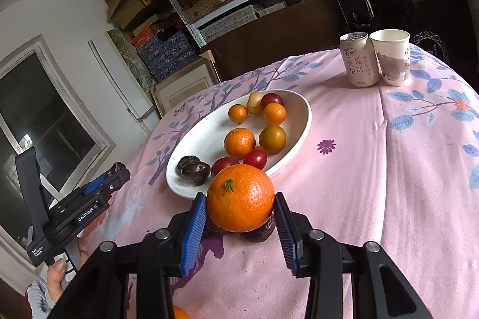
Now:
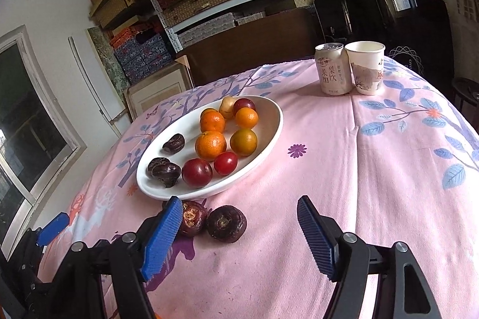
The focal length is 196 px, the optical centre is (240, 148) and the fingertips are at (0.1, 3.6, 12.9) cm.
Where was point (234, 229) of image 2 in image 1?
[263, 229]
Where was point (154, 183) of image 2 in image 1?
[183, 181]
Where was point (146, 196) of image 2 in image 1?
[176, 195]
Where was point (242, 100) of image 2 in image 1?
[270, 94]
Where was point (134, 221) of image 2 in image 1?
[165, 219]
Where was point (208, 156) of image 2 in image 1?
[237, 154]
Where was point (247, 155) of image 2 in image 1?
[276, 152]
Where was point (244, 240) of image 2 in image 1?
[272, 239]
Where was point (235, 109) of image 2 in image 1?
[262, 104]
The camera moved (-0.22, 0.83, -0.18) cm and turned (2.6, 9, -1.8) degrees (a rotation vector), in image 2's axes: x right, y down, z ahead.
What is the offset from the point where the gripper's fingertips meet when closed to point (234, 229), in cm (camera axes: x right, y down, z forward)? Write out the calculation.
Match in image 1: (263, 229)
Lens distortion: small
Without the rotation = (263, 229) rotated by (-2.6, -9, 1.8) degrees = (230, 239)
Disparity in y = 239 - 229 = 10 px
Pixels from centre = 239 - 148 = 91 px
Depth = (focal length * move down - pixels from centre * move ahead) / disparity = (196 * 0.83 - 91 * (-0.18)) / 10 = (162.68 - (-16.38)) / 10 = 179.06 / 10 = 17.9 cm
Right of the camera ~ -0.6 cm
Down from the camera ~ 7.9 cm
From the fingertips = (right, down, depth) - fingertips = (-0.6, 7.9, 17.9) - (0.1, 3.6, 12.9) = (-0.7, 4.3, 5.0) cm
Between the fingers? no
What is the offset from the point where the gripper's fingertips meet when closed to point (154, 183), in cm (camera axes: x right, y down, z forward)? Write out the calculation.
Match in image 1: (183, 181)
Lens distortion: small
Without the rotation = (183, 181) rotated by (-2.6, -9, 1.8) degrees = (146, 190)
Disparity in x = 146 - 154 = -8 px, too small to triangulate
Depth ~ 28.4 cm
Right of the camera ~ -13.7 cm
Down from the camera ~ 5.5 cm
From the fingertips = (right, down, depth) - fingertips = (-13.7, 5.5, 28.4) - (0.1, 3.6, 12.9) = (-13.8, 1.9, 15.5) cm
Between the fingers? no
